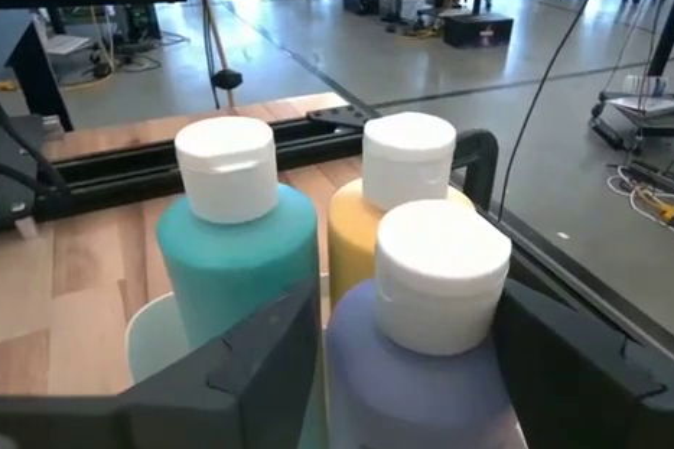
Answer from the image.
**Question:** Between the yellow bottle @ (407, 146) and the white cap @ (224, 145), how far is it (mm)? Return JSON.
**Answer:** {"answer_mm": 51}

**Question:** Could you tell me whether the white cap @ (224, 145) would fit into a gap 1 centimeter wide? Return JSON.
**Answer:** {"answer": false}

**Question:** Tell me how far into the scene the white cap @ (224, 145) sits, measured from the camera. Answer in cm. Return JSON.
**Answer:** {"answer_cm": 12.9}

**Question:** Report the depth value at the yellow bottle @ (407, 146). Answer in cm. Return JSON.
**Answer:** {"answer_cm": 13.5}

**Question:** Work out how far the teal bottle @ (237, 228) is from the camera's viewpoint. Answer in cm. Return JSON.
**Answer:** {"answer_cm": 13.6}

